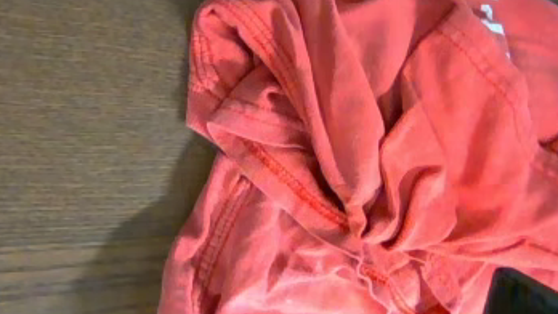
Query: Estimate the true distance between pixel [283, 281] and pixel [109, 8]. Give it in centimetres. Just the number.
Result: 13.8
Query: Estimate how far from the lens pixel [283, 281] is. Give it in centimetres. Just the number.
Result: 22.7
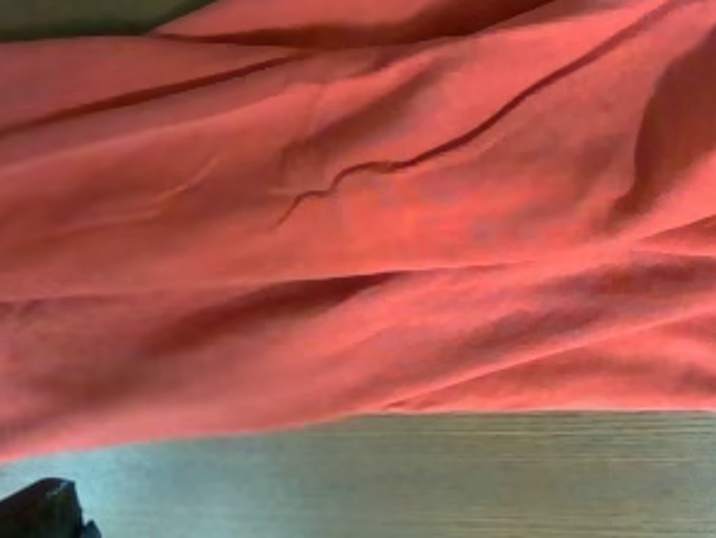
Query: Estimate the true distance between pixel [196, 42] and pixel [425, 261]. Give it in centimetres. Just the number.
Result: 11.3
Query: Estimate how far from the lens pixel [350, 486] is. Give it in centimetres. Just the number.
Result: 34.7
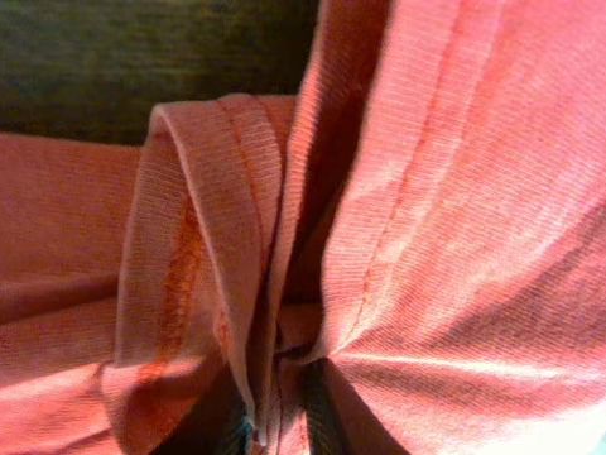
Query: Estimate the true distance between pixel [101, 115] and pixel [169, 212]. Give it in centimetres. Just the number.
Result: 2.0
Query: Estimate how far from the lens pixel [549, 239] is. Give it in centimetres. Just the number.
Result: 8.7
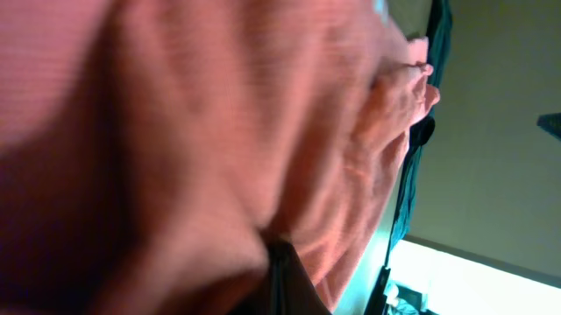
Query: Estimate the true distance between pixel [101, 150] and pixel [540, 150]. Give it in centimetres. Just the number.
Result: 98.5
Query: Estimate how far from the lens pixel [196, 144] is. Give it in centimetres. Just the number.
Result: 7.4
